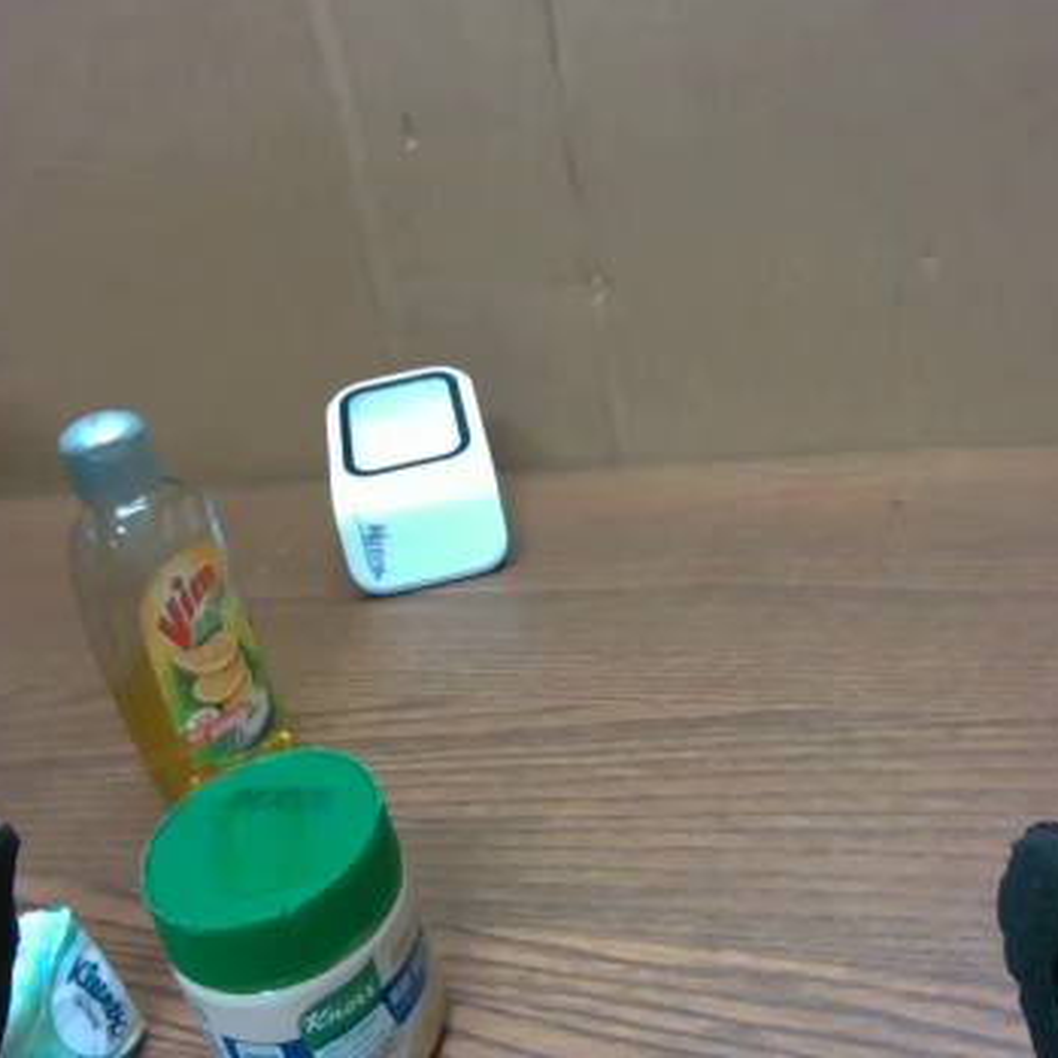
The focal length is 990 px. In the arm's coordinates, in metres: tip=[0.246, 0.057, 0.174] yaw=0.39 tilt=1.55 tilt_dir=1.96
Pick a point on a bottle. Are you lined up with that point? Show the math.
Bottle: pixel (168, 622)
Spot straight below the gripper: below the picture
Gap right in the picture ~ -0.158 m
Gap up in the picture ~ 0.243 m
Picture right, in the arm's axes = (cos(yaw), sin(yaw)) = (cos(0.39), sin(0.39)) = (0.925, 0.380)
Picture up, in the arm's axes = (-sin(yaw), cos(yaw)) = (-0.380, 0.925)
Move = gap right * picture right + gap up * picture up = -0.158 * (0.925, 0.380) + 0.243 * (-0.380, 0.925) = (-0.238, 0.165) m
New position = tip + move = (0.246, 0.057) + (-0.238, 0.165) = (0.008, 0.222) m
Length of the move = sqrt((-0.238)**2 + 0.165**2) = 0.290 m
Lined up (within 0.02 m)? 0.290 >= 0.02, so no
